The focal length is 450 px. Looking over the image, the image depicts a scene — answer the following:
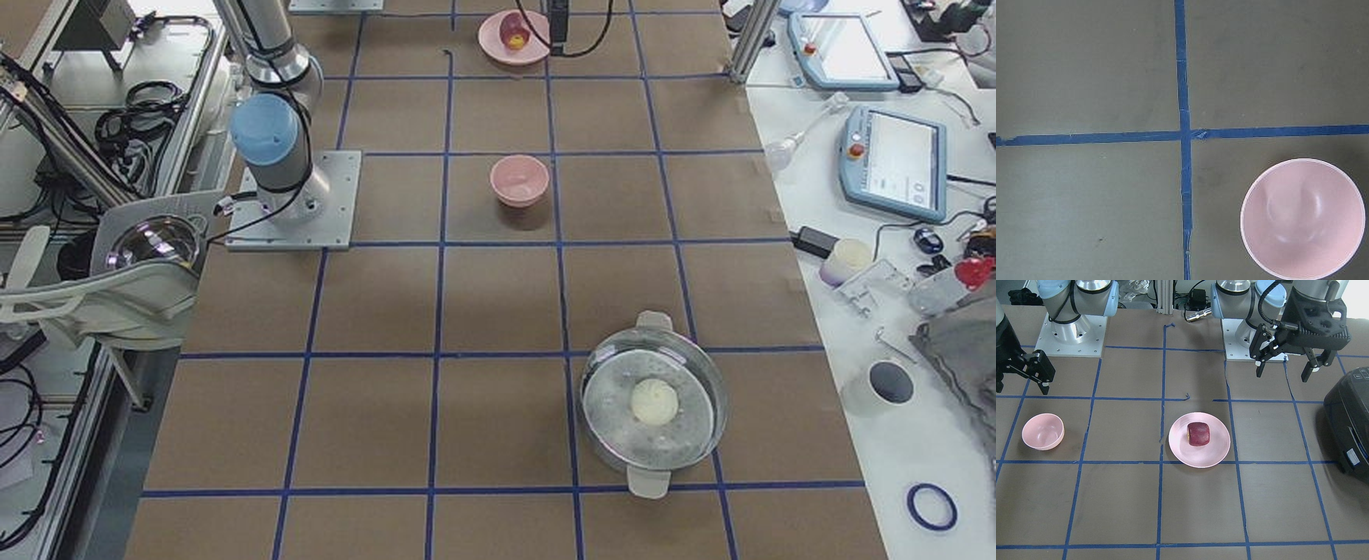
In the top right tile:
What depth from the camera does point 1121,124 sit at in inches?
18.25

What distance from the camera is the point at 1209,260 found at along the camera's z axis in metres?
0.48

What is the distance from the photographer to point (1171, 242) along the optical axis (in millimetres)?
476

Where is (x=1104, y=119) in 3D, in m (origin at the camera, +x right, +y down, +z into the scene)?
(-0.079, -0.021, 0.463)

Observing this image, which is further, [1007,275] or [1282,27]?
[1007,275]

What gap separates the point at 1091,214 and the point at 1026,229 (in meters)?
0.07

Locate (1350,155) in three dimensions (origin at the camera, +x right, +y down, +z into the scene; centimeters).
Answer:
(17.7, 1.7, 45.9)

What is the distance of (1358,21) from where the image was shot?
0.44 meters

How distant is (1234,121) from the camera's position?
0.46m

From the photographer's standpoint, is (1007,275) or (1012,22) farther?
(1007,275)

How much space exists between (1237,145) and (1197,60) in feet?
0.32

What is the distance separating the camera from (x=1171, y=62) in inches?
17.89

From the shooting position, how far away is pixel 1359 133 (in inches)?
17.92

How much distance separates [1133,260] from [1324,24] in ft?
1.04

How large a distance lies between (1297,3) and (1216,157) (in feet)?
0.58

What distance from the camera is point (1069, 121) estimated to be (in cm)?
46.5

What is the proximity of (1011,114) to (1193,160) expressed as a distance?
0.19 meters

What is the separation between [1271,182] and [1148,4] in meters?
0.22

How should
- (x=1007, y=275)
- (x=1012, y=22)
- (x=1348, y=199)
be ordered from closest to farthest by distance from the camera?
(x=1348, y=199) → (x=1012, y=22) → (x=1007, y=275)

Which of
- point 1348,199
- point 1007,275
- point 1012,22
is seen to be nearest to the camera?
point 1348,199

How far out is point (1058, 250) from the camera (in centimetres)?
48.1

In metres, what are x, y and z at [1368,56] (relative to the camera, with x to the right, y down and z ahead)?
(0.191, -0.085, 0.445)
